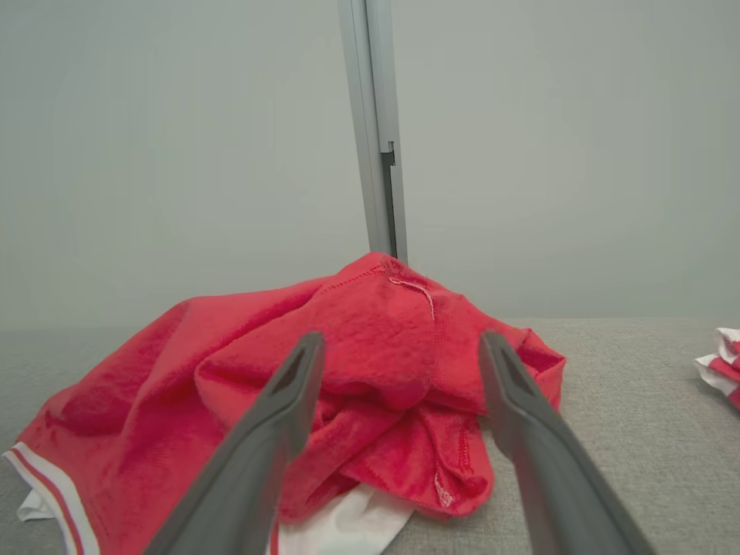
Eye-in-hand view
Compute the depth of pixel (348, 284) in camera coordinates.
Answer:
0.190 m
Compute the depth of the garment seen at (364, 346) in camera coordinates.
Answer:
0.170 m
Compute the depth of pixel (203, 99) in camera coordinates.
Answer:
0.620 m
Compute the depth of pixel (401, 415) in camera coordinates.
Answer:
0.195 m
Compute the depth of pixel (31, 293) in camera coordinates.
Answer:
0.845 m
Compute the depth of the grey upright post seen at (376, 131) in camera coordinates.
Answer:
0.596 m
